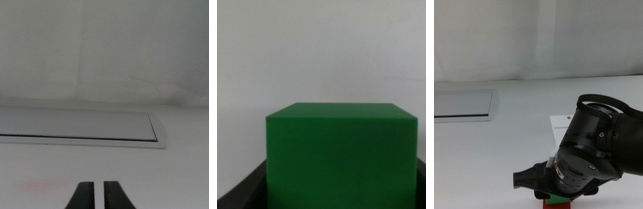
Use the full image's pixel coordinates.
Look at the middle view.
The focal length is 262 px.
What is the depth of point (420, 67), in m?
0.184
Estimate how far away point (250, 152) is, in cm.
19.5
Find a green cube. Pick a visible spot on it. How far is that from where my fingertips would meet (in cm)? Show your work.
Where the fingertips would meet: at (347, 174), depth ~ 11.9 cm
Green cube: at (341, 157), depth ~ 9.5 cm
Ahead = object depth - fingertip depth = 9.5 - 11.9 = -2.4 cm
Right of the fingertips ~ -0.3 cm
Down from the fingertips ~ -1.2 cm
Straight-line distance = sqrt(ahead**2 + right**2 + down**2) = sqrt((-2.4)**2 + (-0.3)**2 + (-1.2)**2) = 2.7 cm
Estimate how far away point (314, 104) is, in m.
0.138
